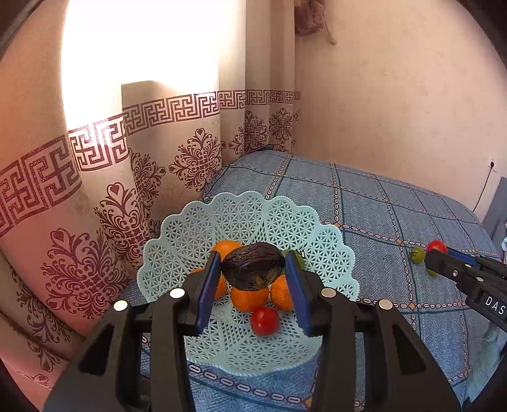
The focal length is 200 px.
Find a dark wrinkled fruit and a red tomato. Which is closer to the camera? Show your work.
Dark wrinkled fruit: pixel (252, 266), depth ≈ 11.0 cm
Red tomato: pixel (265, 321), depth ≈ 15.4 cm
Compare the depths: 11.0 < 15.4
Answer: dark wrinkled fruit
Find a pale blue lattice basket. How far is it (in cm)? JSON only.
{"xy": [227, 345], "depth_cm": 13.9}
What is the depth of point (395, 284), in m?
0.201
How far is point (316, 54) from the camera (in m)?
0.772
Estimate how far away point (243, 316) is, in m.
0.178
